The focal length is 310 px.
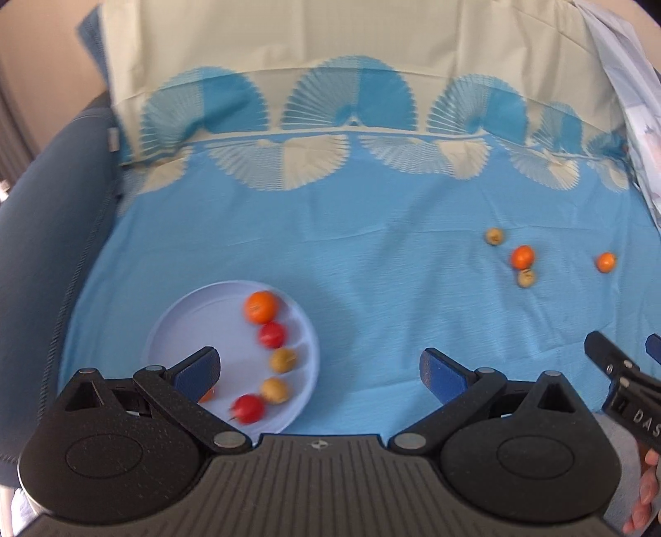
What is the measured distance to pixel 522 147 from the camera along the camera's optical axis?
0.53m

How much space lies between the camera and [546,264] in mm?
381

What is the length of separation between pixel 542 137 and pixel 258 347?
29.66 inches

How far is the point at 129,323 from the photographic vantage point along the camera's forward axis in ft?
1.11

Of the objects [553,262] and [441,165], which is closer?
[553,262]

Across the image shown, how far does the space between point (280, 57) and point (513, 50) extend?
483 millimetres

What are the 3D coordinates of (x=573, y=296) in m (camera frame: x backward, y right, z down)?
(-0.346, 0.375, 0.031)

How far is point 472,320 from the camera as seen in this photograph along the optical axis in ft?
1.10

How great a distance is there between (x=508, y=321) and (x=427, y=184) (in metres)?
0.25

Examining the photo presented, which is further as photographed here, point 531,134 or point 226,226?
point 531,134

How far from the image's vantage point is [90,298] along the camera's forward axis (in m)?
0.35

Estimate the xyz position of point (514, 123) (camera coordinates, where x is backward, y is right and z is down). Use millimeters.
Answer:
(-521, 426, -337)

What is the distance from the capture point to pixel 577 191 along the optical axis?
0.47 metres

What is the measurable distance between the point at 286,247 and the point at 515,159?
498 millimetres

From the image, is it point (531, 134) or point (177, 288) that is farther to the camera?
point (531, 134)

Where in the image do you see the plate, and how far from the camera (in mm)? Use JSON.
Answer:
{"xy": [193, 313], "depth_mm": 338}

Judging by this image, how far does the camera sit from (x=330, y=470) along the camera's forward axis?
0.05m

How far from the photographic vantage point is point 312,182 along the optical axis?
1.568 ft
